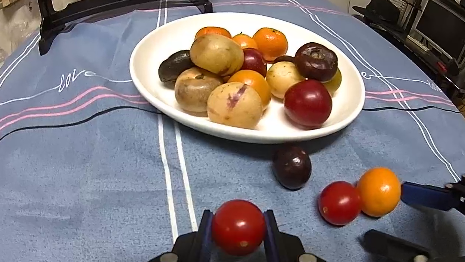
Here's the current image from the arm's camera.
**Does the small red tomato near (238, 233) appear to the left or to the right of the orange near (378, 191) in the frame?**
left

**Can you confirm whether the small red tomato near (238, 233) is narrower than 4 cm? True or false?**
True.

